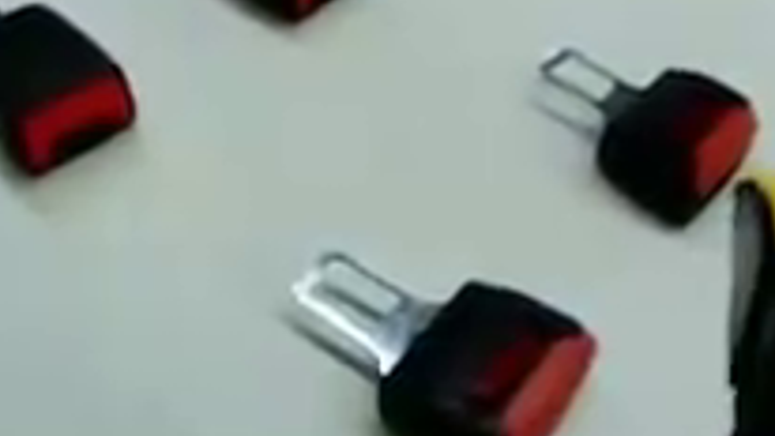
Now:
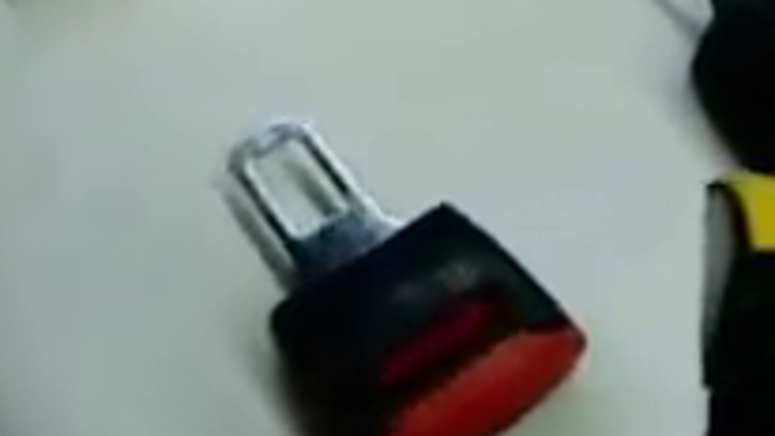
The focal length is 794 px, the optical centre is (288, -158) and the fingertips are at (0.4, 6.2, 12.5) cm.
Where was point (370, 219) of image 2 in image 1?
[419, 302]
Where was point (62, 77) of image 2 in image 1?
[110, 259]
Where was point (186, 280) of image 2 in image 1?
[277, 386]
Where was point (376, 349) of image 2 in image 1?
[464, 379]
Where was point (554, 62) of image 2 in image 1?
[495, 177]
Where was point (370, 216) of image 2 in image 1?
[418, 300]
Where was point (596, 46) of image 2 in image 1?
[521, 161]
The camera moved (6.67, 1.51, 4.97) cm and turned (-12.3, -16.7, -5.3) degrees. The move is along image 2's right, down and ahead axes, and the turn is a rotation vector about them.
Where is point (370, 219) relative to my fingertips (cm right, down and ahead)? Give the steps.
Same point in image 1: (419, 302)
Lens distortion: significant, but it mostly cancels in the depth
With the camera's turn undone = (419, 302) rotated by (12.3, 16.7, 5.3) degrees = (613, 144)
Disparity in x = 613 - 370 = 243 px
Pixels from centre = 613 - 288 = 325 px
Depth = (focal length * move right - pixels from centre * move ahead) / disparity = (794 * 6.67 - 325 * 4.97) / 243 = (5295.98 - 1615.25) / 243 = 3680.73 / 243 = 15.1 cm
Right of the camera: about 1.7 cm
Down from the camera: about 7.8 cm
From the fingertips = (right, down, depth) - fingertips = (1.7, 7.8, 15.1) - (0.4, 6.2, 12.5) = (1.3, 1.6, 2.6) cm
Between the fingers? no
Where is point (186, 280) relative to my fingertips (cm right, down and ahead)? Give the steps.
Same point in image 1: (277, 386)
Lens distortion: significant, but it mostly cancels in the depth
With the camera's turn undone = (277, 386) rotated by (12.3, 16.7, 5.3) degrees = (463, 183)
Disparity in x = 463 - 186 = 277 px
Pixels from centre = 463 - 288 = 175 px
Depth = (focal length * move right - pixels from centre * move ahead) / disparity = (794 * 6.67 - 175 * 4.97) / 277 = (5295.98 - 869.75) / 277 = 4426.23 / 277 = 16.0 cm
Right of the camera: about -2.3 cm
Down from the camera: about 10.0 cm
From the fingertips = (right, down, depth) - fingertips = (-2.3, 10.0, 16.0) - (0.4, 6.2, 12.5) = (-2.7, 3.8, 3.5) cm
Between the fingers? no
